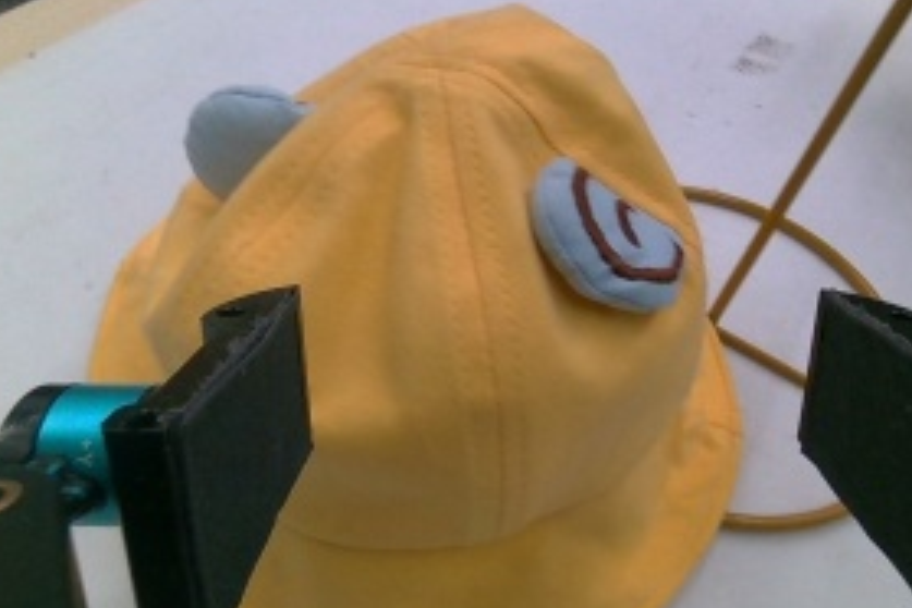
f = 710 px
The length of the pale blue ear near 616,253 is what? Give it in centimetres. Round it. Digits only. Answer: 4
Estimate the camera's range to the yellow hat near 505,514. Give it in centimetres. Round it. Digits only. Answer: 17
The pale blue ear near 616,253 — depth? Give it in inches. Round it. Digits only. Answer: 6
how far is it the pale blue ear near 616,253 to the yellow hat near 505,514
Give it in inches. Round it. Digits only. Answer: 3
